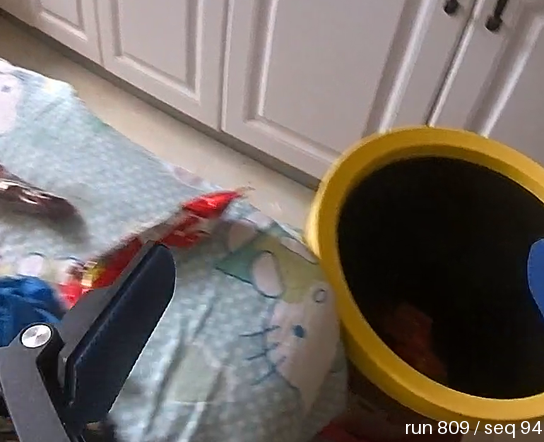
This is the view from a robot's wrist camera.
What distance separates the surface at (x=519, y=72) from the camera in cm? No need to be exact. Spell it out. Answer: Fifty-one centimetres
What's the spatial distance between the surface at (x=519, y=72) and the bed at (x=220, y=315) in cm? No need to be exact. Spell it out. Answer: Fifty-four centimetres
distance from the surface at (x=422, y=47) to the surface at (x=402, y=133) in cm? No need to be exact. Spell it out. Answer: Twenty-eight centimetres
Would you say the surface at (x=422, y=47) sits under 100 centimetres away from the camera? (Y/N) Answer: Y
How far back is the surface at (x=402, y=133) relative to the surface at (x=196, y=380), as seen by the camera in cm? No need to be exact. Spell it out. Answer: Eighteen centimetres
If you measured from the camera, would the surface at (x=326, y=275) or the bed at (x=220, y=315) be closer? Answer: The bed at (x=220, y=315)
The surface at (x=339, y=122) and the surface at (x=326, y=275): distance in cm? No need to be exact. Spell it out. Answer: Fifty-four centimetres
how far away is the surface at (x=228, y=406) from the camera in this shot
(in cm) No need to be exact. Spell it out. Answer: Eighteen centimetres
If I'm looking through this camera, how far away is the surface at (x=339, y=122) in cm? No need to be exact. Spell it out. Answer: Seventy-six centimetres
